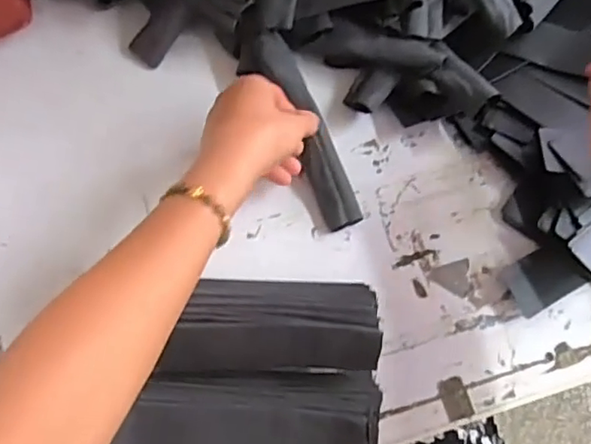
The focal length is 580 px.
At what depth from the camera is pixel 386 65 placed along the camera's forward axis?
52.7 cm

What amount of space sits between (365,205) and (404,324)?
0.109 m

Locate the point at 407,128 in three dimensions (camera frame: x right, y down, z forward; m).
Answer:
(0.105, -0.088, 0.543)

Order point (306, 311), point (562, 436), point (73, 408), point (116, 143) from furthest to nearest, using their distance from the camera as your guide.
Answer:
1. point (562, 436)
2. point (116, 143)
3. point (306, 311)
4. point (73, 408)

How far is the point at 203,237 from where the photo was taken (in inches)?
14.31

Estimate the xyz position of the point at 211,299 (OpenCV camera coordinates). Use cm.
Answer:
(-6.1, 5.7, 42.5)

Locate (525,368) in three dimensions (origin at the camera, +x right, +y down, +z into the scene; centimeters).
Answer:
(19.2, 12.2, 48.4)

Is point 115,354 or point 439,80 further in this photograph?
point 439,80

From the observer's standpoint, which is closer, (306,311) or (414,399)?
(306,311)

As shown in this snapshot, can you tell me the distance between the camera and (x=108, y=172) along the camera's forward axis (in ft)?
1.701

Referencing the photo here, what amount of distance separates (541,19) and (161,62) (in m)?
0.356

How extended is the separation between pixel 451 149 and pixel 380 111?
0.074m

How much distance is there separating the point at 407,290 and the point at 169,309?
22.9 centimetres

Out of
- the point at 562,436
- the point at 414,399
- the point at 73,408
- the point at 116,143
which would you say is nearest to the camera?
the point at 73,408

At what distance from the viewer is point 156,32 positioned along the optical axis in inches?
21.33

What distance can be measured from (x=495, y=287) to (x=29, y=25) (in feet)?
1.635

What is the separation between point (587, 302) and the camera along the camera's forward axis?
50.0 centimetres

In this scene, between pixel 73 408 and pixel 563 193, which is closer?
pixel 73 408

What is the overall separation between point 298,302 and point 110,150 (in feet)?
0.761

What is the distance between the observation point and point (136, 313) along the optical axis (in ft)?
1.052

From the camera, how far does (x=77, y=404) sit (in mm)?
286

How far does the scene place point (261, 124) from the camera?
408 mm

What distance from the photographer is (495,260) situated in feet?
1.661
